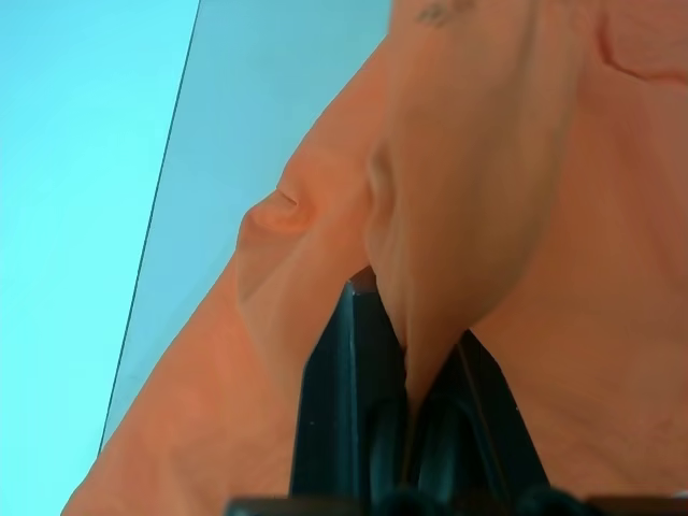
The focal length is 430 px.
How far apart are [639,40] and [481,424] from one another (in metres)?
0.205

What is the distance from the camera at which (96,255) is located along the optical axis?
28.3cm

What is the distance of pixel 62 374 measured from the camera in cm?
25.5

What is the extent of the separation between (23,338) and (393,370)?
306mm

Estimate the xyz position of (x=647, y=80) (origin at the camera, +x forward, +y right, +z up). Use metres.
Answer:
(0.177, 0.130, 0.076)

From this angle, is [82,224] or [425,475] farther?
[82,224]

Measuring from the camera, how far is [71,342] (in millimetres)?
262

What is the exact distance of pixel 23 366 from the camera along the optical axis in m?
0.267

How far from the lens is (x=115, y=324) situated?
257 mm

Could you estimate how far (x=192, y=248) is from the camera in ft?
0.856

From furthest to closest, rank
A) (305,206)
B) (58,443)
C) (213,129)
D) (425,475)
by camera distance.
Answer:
(213,129), (58,443), (305,206), (425,475)

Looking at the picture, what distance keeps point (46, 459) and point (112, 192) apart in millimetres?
173

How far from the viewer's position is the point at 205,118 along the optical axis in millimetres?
299

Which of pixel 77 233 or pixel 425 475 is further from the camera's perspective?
pixel 77 233

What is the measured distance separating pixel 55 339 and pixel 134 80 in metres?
0.209

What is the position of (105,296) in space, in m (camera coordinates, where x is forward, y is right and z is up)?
(0.268, -0.150, -0.025)

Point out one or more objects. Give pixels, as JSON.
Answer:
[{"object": "pinched fabric", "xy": [452, 215]}]

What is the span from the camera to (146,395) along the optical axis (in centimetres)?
15.7
